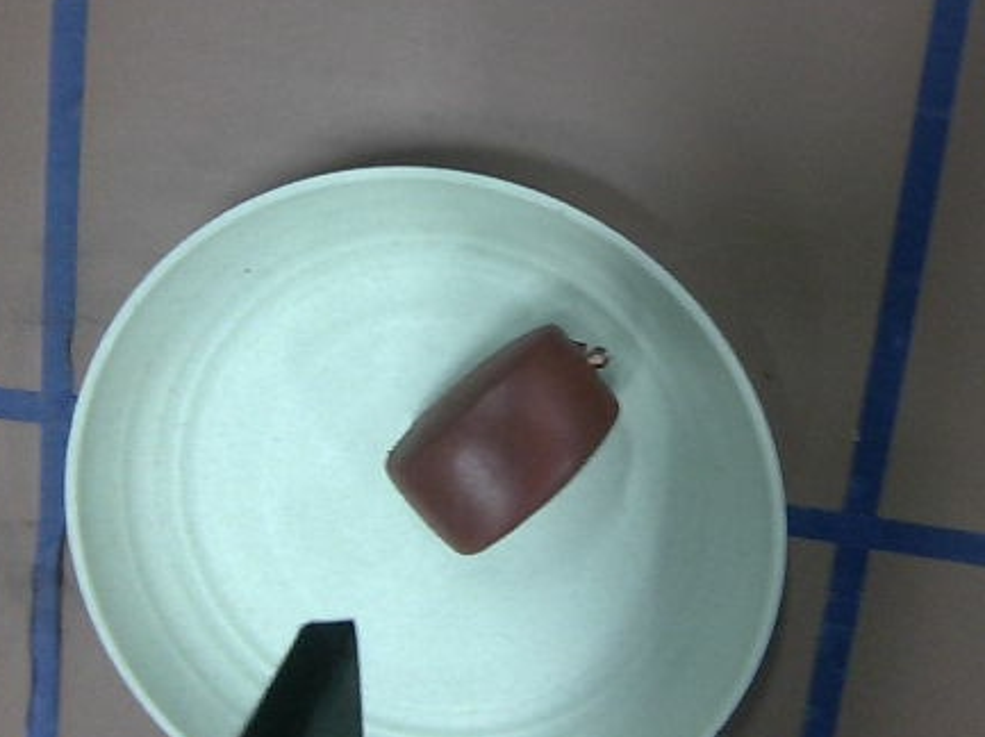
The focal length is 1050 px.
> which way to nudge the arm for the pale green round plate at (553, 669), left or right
left
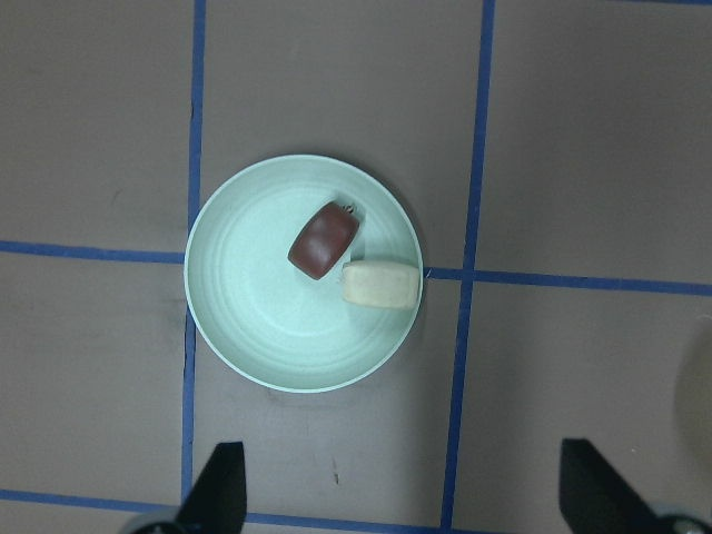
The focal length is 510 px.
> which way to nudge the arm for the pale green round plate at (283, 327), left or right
left
